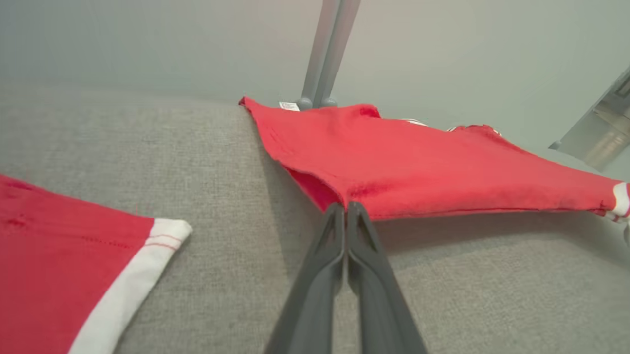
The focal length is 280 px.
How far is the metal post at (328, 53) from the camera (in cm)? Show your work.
Actual size ≈ 6.6 cm
Opposite edges: (312, 49), (342, 57)
Size in pixels = √((342 - 312)² + (57 - 49)²) = 31 px
Distance = focal length × actual size / size in pixels = 280 × 6.6 / 31 = 59.6 cm
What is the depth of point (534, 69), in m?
0.759
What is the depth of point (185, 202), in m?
0.170
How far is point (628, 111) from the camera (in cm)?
320.8
